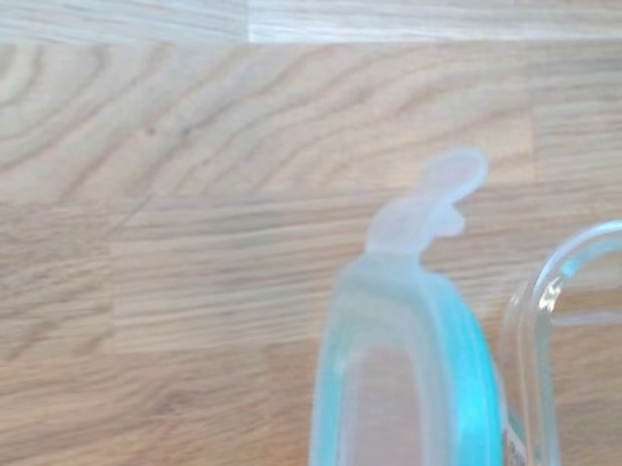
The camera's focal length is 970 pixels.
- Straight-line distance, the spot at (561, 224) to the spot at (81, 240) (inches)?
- 6.5 inches
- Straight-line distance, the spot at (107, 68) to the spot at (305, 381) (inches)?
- 4.8 inches
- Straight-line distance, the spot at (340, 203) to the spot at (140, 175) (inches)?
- 2.7 inches
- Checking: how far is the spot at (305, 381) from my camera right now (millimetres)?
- 321 millimetres
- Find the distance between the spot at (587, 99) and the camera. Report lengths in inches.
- 14.0 inches
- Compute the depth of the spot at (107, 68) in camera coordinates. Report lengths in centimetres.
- 31.8 centimetres
